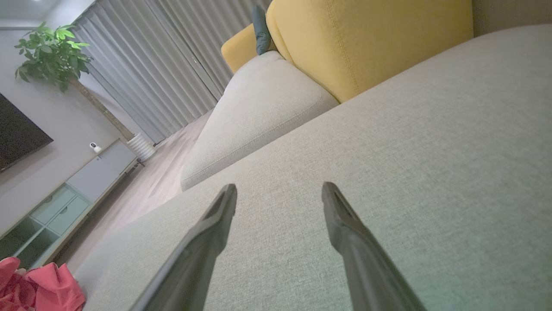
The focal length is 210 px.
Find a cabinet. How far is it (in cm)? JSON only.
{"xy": [73, 185], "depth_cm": 205.1}
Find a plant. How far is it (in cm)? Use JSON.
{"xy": [52, 56], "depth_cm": 241.9}
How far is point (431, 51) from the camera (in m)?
0.449
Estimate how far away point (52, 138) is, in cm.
231.8
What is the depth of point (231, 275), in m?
0.214
